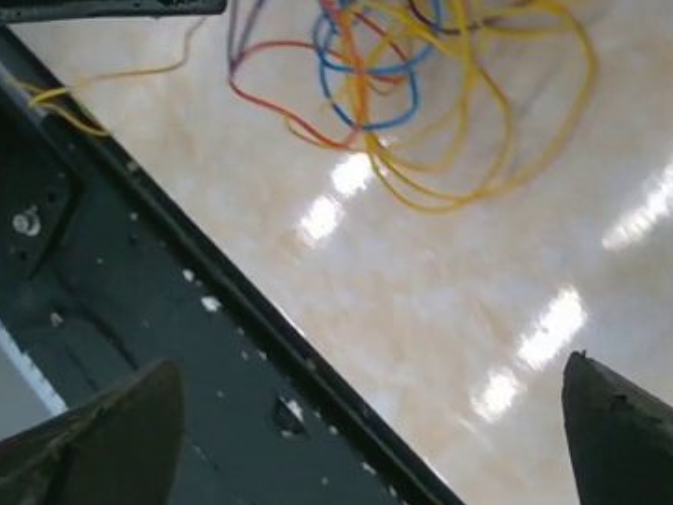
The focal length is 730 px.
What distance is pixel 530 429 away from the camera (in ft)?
0.886

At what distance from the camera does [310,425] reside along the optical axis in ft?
1.058

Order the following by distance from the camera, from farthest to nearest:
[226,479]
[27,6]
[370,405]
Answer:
[226,479] → [370,405] → [27,6]

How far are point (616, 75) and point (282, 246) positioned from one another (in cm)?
15.5

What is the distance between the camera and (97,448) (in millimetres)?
106

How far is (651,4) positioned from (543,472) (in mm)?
171

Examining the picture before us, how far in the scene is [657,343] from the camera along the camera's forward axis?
243mm

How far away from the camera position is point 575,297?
0.258 m

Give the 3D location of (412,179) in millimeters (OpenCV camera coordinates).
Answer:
(31, -29, 289)

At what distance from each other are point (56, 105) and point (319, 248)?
7.05 inches

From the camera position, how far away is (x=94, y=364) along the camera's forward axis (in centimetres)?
38.6

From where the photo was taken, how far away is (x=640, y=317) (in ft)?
0.807

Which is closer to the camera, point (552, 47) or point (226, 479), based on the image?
point (552, 47)

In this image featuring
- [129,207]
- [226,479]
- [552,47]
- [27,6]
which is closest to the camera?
[27,6]

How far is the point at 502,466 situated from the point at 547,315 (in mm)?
63

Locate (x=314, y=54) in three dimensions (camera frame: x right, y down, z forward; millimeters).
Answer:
(-9, -82, 309)

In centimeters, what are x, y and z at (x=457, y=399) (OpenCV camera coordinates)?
(4.8, 5.8, 28.6)

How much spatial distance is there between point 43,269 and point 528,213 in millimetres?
266

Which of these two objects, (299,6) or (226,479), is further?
(226,479)

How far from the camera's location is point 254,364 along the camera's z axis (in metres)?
0.337

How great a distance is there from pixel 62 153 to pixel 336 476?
8.66 inches

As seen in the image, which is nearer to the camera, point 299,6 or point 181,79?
point 299,6

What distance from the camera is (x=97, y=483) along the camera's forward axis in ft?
0.346
